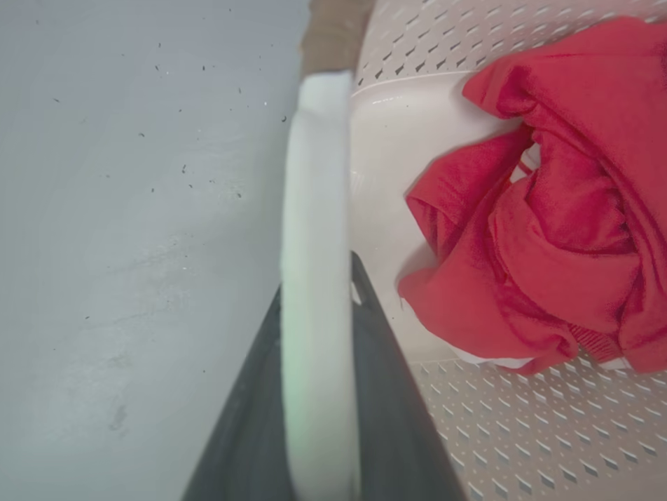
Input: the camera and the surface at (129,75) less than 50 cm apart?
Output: Yes
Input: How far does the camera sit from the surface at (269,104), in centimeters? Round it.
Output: 22
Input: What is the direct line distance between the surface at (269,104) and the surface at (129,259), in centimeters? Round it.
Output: 14
